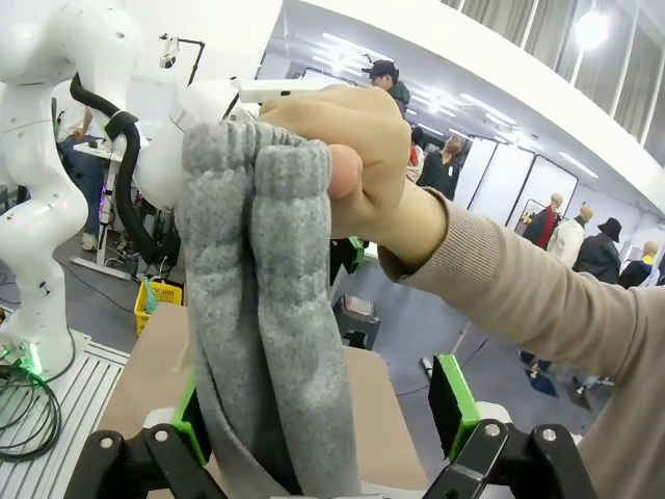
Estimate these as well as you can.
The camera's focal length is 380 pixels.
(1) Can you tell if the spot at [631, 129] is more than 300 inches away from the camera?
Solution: no
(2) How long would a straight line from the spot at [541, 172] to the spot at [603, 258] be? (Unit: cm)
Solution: 243.6 centimeters
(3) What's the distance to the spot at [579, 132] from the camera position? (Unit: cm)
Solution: 365.0 centimeters
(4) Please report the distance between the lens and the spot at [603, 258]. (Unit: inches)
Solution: 106.6 inches
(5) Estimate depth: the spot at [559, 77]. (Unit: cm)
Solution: 337.5 centimeters
